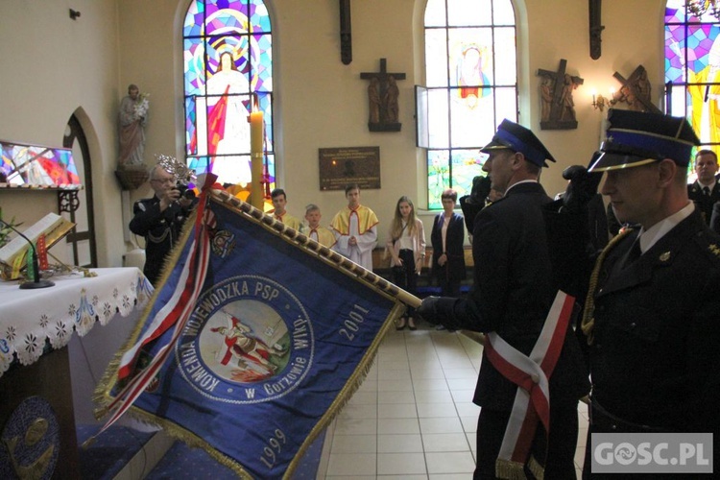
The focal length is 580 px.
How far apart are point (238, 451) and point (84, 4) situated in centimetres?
634

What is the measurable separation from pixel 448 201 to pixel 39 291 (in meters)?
4.91

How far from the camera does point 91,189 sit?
679cm

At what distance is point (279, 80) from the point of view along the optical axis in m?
7.42

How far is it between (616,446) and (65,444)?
1971mm

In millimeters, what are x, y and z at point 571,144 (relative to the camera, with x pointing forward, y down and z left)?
(7348, -1202, -2663)

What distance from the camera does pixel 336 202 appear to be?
7305 millimetres

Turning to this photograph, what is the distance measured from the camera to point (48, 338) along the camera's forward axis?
2.13 m

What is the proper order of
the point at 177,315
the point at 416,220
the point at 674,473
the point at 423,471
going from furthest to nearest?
the point at 416,220 > the point at 423,471 > the point at 177,315 > the point at 674,473

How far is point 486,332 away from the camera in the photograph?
1.87 meters

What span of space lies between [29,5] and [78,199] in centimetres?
186

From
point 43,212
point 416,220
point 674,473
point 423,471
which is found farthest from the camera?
point 416,220

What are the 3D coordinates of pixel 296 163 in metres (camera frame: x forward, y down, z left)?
(7.34, -0.96, 0.80)

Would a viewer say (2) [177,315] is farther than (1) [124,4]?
No

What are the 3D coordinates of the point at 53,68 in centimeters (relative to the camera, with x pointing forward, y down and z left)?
(580, -170, 304)

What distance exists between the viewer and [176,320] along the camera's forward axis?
76.1 inches

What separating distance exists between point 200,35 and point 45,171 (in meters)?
3.21

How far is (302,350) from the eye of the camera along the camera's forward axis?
195 centimetres

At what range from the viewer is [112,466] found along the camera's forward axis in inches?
98.9

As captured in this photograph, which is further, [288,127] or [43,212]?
[288,127]

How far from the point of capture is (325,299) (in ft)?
6.48

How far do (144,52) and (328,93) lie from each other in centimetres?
241

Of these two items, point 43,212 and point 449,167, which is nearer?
point 43,212
